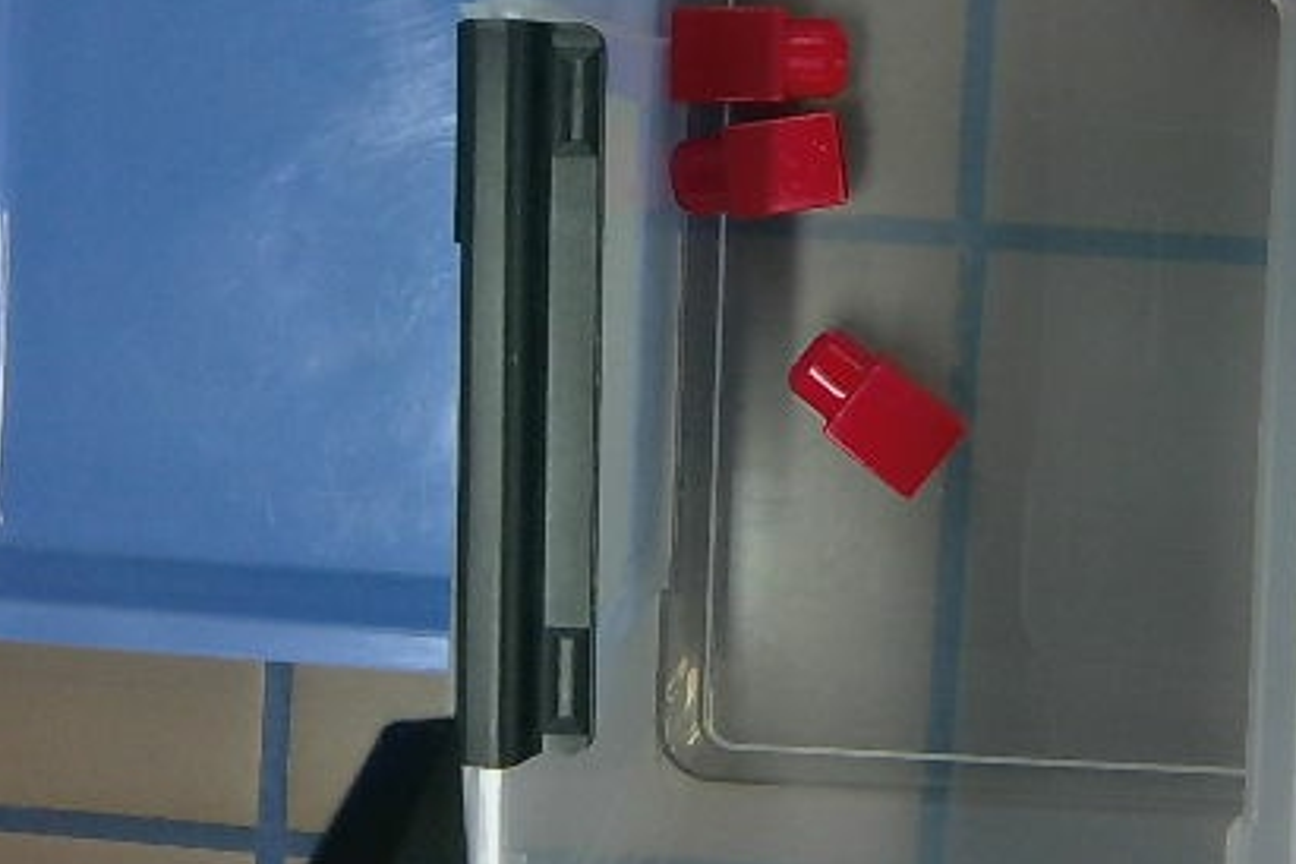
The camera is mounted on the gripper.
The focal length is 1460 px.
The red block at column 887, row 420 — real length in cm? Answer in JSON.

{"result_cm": 5.8}

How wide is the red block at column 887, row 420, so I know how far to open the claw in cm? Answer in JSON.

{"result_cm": 3.0}

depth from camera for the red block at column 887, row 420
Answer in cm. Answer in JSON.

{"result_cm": 47.5}

